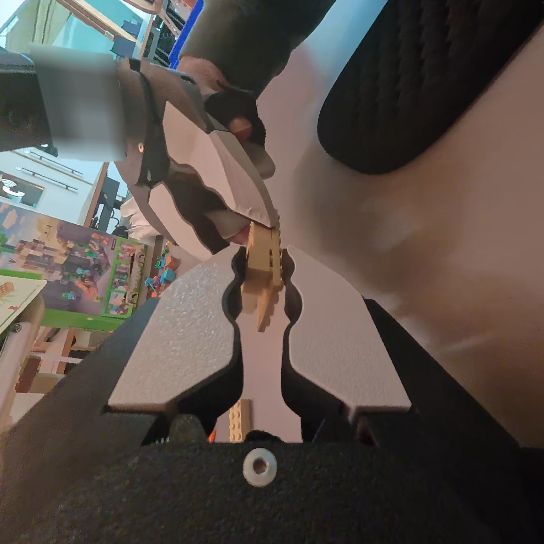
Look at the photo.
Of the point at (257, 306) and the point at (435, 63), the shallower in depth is the point at (257, 306).
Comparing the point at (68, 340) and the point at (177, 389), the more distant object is the point at (68, 340).
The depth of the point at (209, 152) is 14.6cm.
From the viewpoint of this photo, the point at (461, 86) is 17.4cm away.
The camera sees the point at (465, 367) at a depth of 14.4cm.
